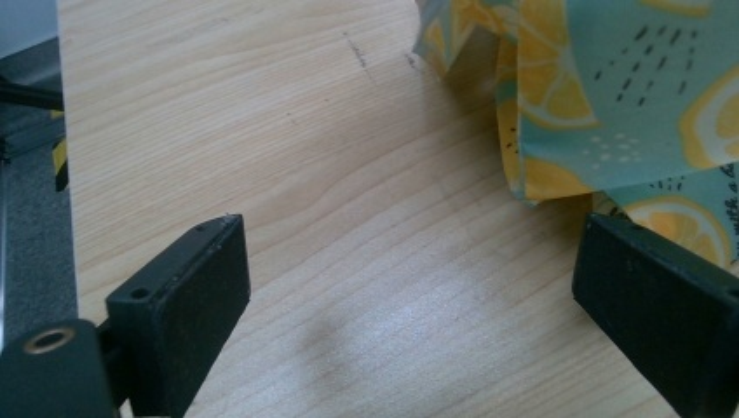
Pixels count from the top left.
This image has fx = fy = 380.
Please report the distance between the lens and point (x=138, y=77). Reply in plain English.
20.7 cm from the camera.
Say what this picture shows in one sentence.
A gripper's two black jaws are open over a light wood-grain surface, with a teal fabric item patterned with citrus slices at the upper right.
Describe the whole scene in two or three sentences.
A pale wood-grain surface fills most of the view, with a few dark marks near the top. Folded teal fabric printed with yellow-orange citrus slices and dark dashes lies at the upper right, and two black gripper jaws reach in from the lower left and right. Past the surface's left edge, a dark grey floor can be seen.
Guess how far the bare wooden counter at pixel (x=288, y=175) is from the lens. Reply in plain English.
It's 16.4 cm away.
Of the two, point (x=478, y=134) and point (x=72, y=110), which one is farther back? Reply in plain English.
My answer is point (x=72, y=110).
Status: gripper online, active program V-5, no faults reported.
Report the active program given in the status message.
V-5
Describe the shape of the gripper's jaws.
They are blocky and roughly rectangular, with flat faces.
